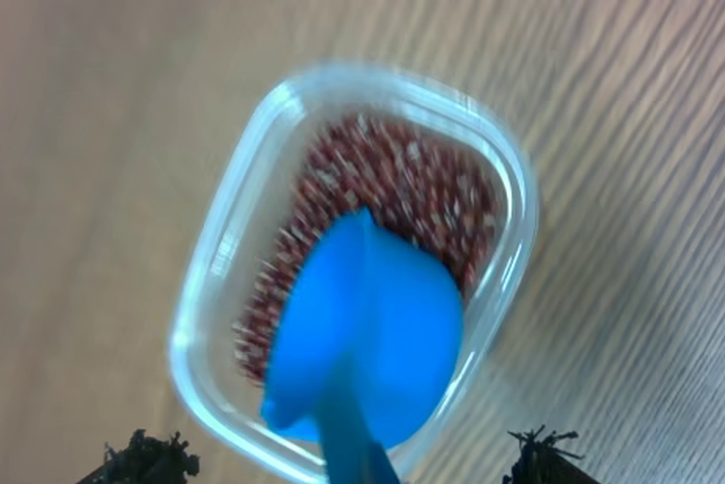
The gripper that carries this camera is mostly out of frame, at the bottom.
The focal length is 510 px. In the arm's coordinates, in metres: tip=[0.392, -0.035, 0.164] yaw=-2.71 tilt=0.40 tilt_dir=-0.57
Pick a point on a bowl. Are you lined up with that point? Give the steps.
Bowl: at (339, 88)
Going straight down, the gripper lands at: (425, 320)
Offset right in the image ≈ -0.027 m
Offset up in the image ≈ 0.096 m
Image right, in the arm's axes = (cos(yaw), sin(yaw)) = (cos(-2.71), sin(-2.71)) = (-0.908, -0.418)
Image up, in the arm's axes = (-sin(yaw), cos(yaw)) = (0.418, -0.908)
Move = offset right * image right + offset up * image up = -0.027 * (-0.908, -0.418) + 0.096 * (0.418, -0.908) = (0.065, -0.076) m
New position = tip + move = (0.392, -0.035) + (0.065, -0.076) = (0.457, -0.111) m
Length of the move = sqrt(0.065^2 + (-0.076)^2) = 0.100 m
Lined up (within 0.02 m)? 0.100 >= 0.02, so no
